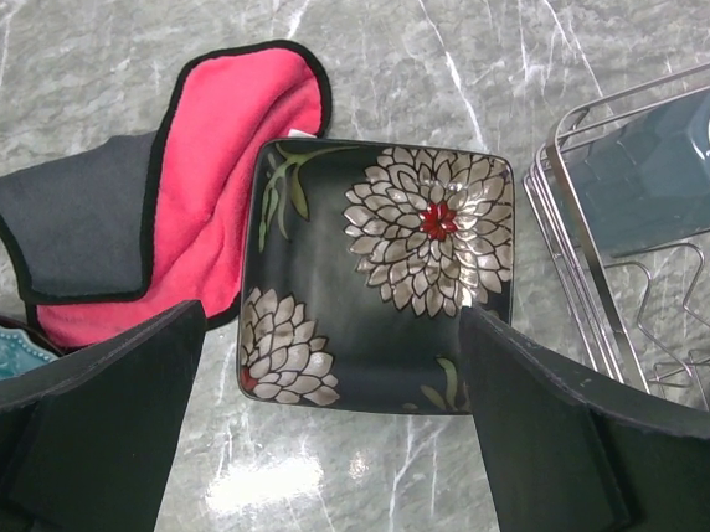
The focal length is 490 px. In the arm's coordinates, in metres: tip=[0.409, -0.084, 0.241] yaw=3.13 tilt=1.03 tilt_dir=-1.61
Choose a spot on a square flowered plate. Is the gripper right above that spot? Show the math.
Square flowered plate: pixel (376, 273)
Going straight down, the gripper lands at: (331, 323)
Gap right in the image: about 0.035 m
Gap up in the image: about 0.038 m
Image right, in the arm's axes = (cos(yaw), sin(yaw)) = (cos(3.13), sin(3.13)) = (-1.000, 0.012)
Image up, in the arm's axes = (-sin(yaw), cos(yaw)) = (-0.012, -1.000)
Move = gap right * image right + gap up * image up = 0.035 * (-1.000, 0.012) + 0.038 * (-0.012, -1.000) = (-0.035, -0.038) m
Goal = tip + move = (0.409, -0.084) + (-0.035, -0.038) = (0.374, -0.122) m
Distance to move = sqrt((-0.035)^2 + (-0.038)^2) = 0.052 m
Lined up (within 0.02 m)? 0.052 >= 0.02, so no
